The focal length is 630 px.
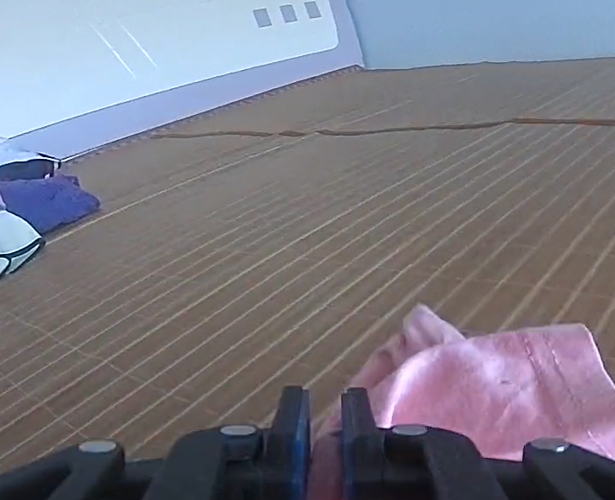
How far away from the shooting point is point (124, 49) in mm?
1546

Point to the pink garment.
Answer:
(502, 392)

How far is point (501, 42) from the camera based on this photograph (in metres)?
1.841

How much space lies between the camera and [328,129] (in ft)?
3.978

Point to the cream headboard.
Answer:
[28, 47]

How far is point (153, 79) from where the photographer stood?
1.599 meters

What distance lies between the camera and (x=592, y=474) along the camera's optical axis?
0.242 ft

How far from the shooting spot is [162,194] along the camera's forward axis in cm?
93.8

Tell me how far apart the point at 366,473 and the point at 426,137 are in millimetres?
915

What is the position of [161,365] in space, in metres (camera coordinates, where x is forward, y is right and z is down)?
(0.436, -0.102, 0.080)

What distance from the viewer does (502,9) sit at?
179.5 centimetres

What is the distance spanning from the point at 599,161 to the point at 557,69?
0.904 metres

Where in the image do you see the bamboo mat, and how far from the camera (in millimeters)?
(588,219), 519 millimeters

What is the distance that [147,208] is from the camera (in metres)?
0.865

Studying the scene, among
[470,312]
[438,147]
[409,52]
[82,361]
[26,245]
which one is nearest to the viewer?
[470,312]

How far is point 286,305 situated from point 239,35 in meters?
1.489

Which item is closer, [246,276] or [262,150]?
[246,276]

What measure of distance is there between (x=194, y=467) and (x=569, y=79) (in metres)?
1.375

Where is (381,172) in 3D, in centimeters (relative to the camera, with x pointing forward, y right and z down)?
(79.7, 9.3, -9.7)

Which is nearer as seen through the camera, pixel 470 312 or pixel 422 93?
pixel 470 312
